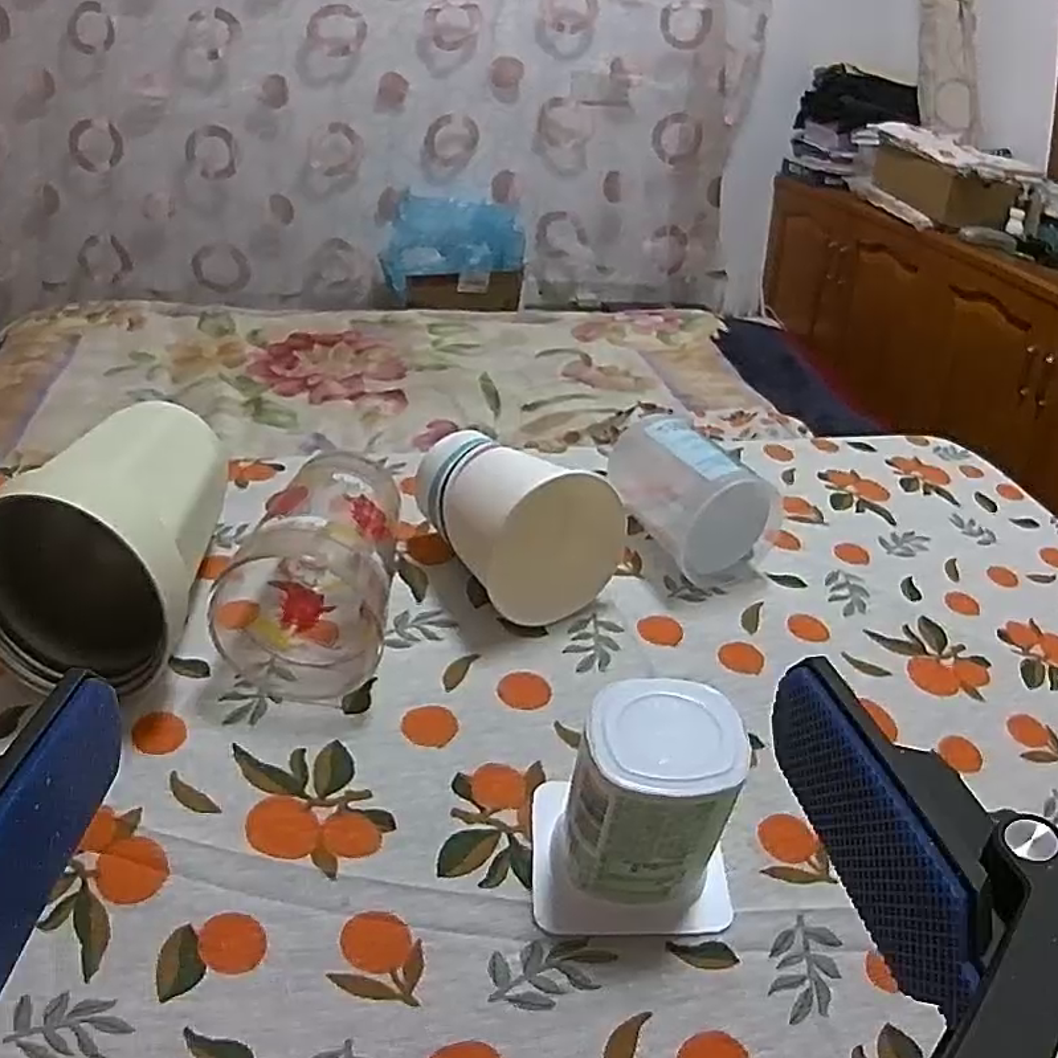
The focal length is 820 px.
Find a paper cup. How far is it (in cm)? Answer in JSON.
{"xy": [542, 531], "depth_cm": 32.5}
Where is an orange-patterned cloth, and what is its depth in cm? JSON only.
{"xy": [285, 1009], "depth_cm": 18.3}
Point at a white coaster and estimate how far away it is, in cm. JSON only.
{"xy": [564, 907], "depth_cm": 21.8}
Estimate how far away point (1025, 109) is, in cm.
162.5
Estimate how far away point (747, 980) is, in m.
0.190
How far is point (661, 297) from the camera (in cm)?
228.9
